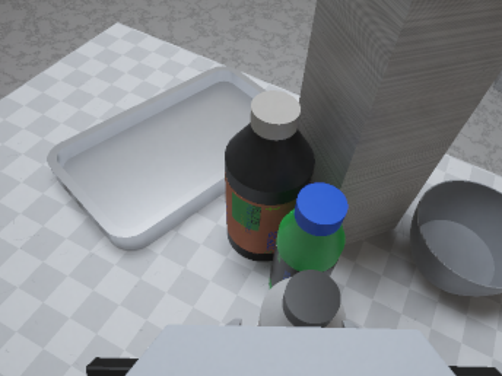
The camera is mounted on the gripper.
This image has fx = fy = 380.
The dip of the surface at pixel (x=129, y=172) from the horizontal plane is 0 degrees.
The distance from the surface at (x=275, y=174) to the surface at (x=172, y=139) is 7.4 in.
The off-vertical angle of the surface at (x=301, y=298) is 90 degrees.
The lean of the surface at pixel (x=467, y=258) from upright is 90 degrees.
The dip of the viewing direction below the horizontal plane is 52 degrees.
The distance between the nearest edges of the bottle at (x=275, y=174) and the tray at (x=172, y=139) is 0.9 in.
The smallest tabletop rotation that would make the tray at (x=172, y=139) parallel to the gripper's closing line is 47 degrees.
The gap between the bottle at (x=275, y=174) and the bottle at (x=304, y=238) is 0.2 in.
